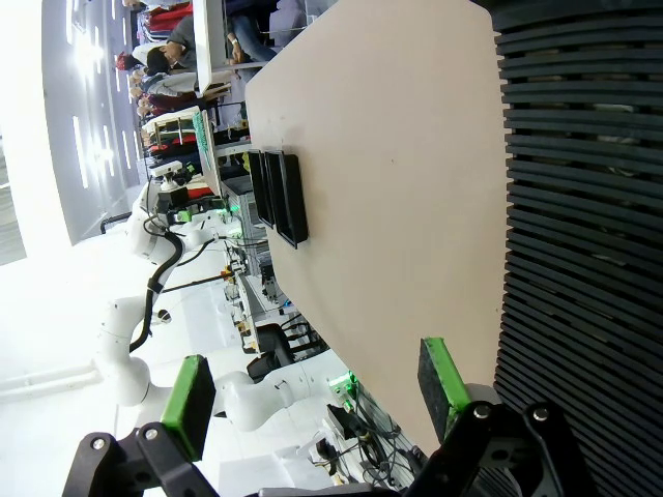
**Question:** depth from camera for pixel (212,58)
Tell me briefly.
**Answer:** 173.3 centimetres from the camera.

**Question:** Please determine how far apart pixel (183,30) and pixel (296,204) are. Tell me briefly.
**Answer:** Looks like 258.2 centimetres.

**Question:** depth of pixel (246,283)
Tell me briefly.
**Answer:** It's 289.1 centimetres away.

**Question:** how much deeper in the frame is pixel (405,322) than pixel (510,463)
Tell me briefly.
**Answer:** Something like 34.8 centimetres.

**Question:** If I'm looking through this camera, how far away is pixel (183,30)? Tell me briefly.
**Answer:** Around 235.7 centimetres.

**Question:** Does pixel (545,136) fall at a range of less than 34 centimetres from the camera?
**Answer:** yes

**Question:** Estimate depth: pixel (296,204). Tell me briefly.
**Answer:** About 69.8 centimetres from the camera.

